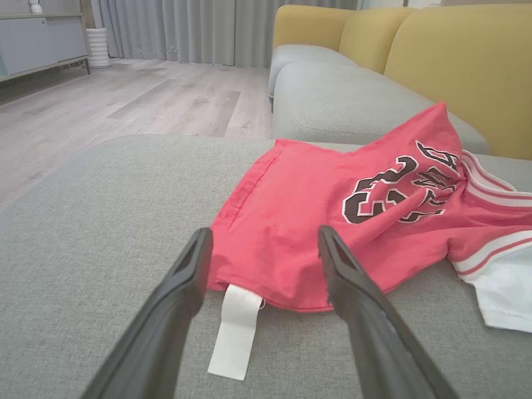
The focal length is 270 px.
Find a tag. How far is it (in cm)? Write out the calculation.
Position in the image: (236, 333)
Opposite edges: (225, 377), (246, 290)
Size in the image = sqrt((246 - 225)^2 + (377 - 290)^2) = 89 px
Actual size ≈ 5.8 cm
Depth = focal length * actual size / size in the image = 270 * 5.8 / 89 = 17.6 cm
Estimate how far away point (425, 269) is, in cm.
24.1
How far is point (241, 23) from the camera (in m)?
3.276
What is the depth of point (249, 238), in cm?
22.3
